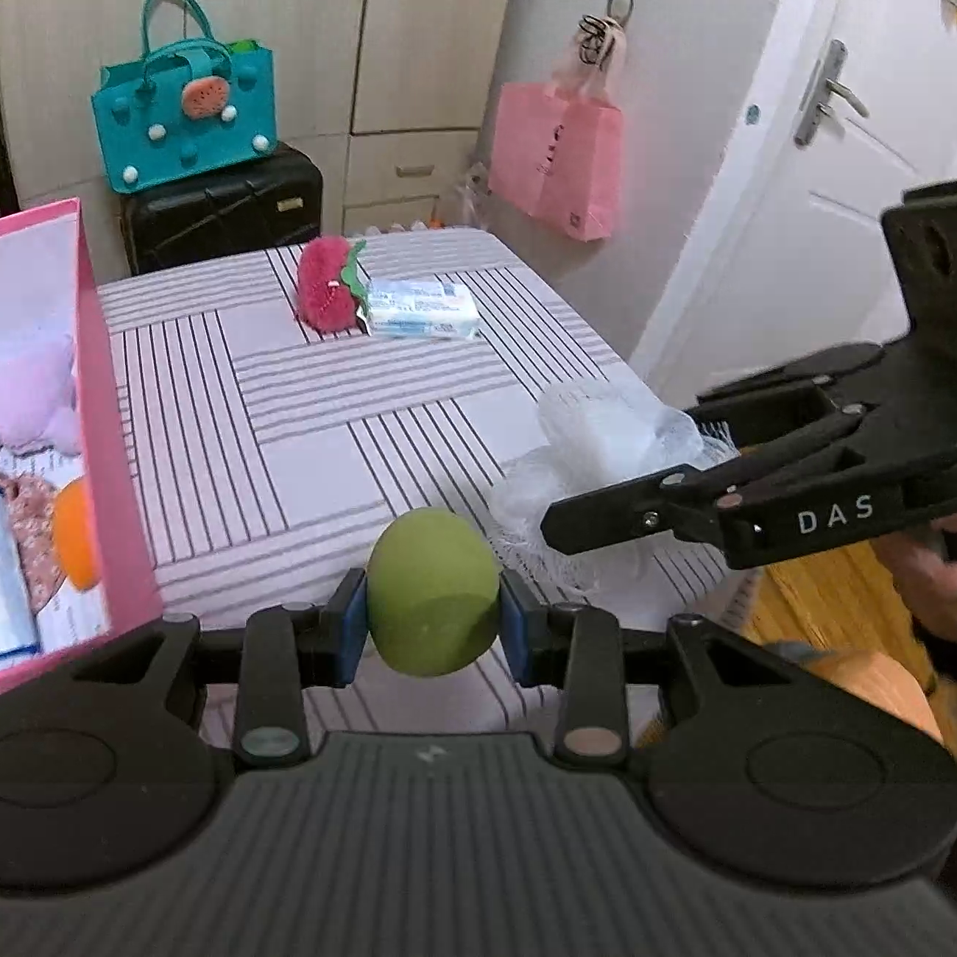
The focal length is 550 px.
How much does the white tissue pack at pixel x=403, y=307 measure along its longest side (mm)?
About 79 millimeters.

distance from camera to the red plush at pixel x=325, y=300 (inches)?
About 13.9 inches.

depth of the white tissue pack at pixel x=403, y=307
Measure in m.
About 0.372 meters.

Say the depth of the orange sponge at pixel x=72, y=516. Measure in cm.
About 21.1 centimeters.

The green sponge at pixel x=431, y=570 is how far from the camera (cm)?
About 13.7 centimeters.

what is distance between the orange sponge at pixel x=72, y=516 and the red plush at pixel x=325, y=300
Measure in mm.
About 214 millimeters.

